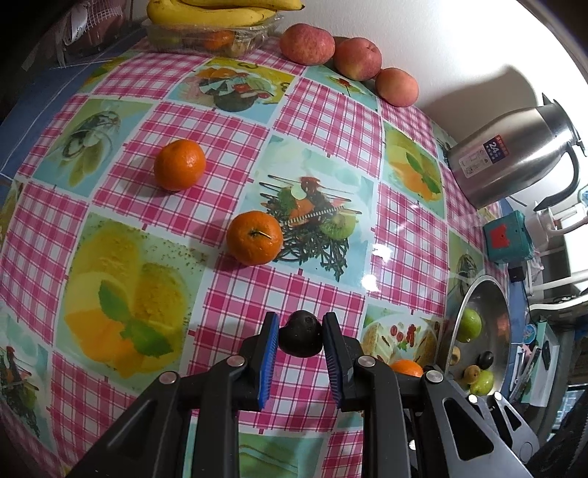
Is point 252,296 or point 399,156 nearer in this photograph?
point 252,296

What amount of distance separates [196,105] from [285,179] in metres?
0.12

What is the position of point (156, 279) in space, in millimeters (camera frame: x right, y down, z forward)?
(-98, 15, 135)

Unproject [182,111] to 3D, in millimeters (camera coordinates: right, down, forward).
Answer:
(-112, -143, 163)

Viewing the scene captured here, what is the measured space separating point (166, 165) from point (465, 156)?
41.1cm

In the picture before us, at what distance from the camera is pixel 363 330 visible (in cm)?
18.1

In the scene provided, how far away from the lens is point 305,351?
11.8cm

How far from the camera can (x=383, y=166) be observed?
23.0 cm

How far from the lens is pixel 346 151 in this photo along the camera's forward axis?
21.5cm

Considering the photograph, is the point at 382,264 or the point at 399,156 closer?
the point at 382,264

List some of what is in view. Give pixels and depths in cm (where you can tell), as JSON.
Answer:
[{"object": "bowl", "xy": [484, 294], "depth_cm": 24.3}, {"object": "small dark round fruit", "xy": [300, 334], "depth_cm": 11.7}, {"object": "steel kettle", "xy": [515, 157]}, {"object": "teal box", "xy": [505, 235]}, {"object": "checked tablecloth", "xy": [323, 110], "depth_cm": 21.8}]

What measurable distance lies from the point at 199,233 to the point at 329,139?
0.523ft

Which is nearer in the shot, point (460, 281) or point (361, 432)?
point (361, 432)

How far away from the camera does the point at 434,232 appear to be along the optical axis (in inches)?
9.46

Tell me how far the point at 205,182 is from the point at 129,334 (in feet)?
0.42

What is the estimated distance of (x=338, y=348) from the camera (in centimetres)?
8.6

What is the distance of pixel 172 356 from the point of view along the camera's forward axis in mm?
127

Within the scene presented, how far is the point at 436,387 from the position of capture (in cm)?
5.8
